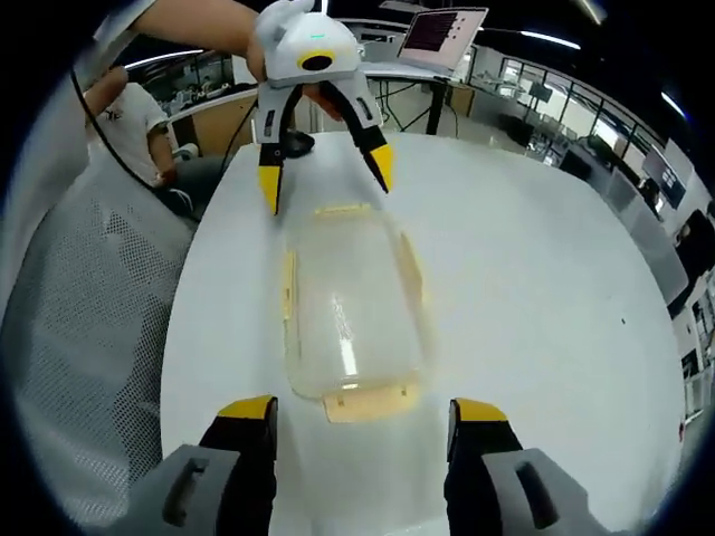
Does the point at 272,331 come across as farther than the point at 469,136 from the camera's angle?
No

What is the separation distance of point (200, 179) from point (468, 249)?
79.6cm

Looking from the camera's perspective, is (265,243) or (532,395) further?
(265,243)

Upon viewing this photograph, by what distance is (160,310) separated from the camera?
0.178 meters

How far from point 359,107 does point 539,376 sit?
0.296 m

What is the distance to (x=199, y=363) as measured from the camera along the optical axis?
0.151m

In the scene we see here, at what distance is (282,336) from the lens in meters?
0.171

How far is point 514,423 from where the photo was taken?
13.4 centimetres

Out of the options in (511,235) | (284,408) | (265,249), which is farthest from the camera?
(511,235)

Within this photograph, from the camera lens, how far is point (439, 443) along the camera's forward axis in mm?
130

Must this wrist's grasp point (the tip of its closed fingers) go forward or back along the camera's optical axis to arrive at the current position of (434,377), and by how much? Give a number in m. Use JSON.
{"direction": "forward", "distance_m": 0.031}

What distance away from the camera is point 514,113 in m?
2.867

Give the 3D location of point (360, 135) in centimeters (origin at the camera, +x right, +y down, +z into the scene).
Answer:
(0.1, -13.9, 18.7)

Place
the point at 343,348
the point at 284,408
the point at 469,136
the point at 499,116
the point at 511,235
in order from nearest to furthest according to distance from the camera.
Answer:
the point at 284,408, the point at 343,348, the point at 511,235, the point at 469,136, the point at 499,116

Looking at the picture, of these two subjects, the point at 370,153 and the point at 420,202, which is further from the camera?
the point at 420,202

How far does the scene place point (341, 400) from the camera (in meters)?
0.140

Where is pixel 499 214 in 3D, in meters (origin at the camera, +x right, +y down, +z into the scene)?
(0.198, -0.099, 0.278)

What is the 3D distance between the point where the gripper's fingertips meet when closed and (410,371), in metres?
0.043

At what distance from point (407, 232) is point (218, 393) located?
0.231 meters

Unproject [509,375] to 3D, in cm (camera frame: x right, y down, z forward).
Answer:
(12.6, 7.6, 15.8)

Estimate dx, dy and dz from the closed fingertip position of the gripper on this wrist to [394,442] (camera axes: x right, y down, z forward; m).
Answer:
(0.013, 0.051, 0.004)

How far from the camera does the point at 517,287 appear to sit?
20.9 cm

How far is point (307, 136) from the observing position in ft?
1.143

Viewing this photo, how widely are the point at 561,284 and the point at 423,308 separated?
20.4cm

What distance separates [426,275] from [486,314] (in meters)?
0.067

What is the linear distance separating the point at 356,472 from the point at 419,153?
1.480 feet

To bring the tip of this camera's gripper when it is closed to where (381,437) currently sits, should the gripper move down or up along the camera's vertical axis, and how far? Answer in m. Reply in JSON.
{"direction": "down", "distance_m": 0.047}
